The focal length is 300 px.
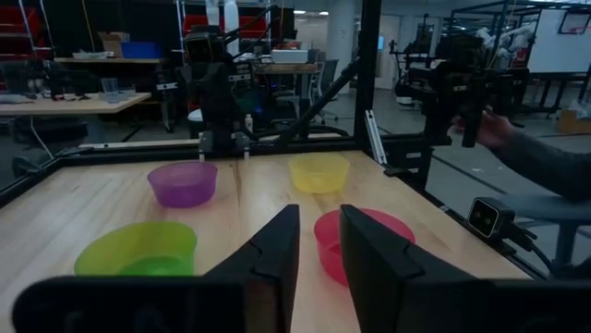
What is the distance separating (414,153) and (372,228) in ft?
2.74

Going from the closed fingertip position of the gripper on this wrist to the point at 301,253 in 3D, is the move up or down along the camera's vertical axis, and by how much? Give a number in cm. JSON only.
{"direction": "down", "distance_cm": 9.0}

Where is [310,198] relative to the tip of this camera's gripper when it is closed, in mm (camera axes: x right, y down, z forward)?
(14, 32, 437)

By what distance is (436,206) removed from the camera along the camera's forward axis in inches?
20.77

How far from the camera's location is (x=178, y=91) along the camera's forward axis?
573mm

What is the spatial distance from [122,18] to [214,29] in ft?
18.02

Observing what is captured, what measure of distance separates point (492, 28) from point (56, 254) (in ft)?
19.80

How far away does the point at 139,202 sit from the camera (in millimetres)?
515

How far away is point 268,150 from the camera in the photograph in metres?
0.78

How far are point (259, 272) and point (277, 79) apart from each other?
319.0cm

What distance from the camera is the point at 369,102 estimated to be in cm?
77.2

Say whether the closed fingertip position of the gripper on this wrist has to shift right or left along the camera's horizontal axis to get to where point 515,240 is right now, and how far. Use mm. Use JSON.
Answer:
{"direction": "right", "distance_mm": 290}

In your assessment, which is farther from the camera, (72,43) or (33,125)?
(72,43)

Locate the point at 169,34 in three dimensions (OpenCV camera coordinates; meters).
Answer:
(-2.150, -2.273, 4.979)

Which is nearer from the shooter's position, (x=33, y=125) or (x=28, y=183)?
(x=28, y=183)

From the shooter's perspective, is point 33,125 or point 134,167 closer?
point 134,167

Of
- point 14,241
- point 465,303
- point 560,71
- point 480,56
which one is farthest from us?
point 560,71

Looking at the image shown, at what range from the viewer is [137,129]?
15.248 feet

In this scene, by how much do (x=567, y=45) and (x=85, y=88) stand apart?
613.0cm

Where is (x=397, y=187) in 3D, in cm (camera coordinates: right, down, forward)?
(20.1, 3.4, 60.1)

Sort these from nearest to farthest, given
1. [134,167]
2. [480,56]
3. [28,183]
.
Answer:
[28,183], [134,167], [480,56]

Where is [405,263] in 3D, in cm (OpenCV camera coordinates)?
(2.3, 2.0, 6.5)

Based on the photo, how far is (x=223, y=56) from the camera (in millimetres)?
598

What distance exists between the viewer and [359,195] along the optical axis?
1.838 ft

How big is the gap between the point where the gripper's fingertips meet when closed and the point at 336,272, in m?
0.25

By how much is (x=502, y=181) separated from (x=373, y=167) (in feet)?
9.16

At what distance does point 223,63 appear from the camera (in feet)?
1.87
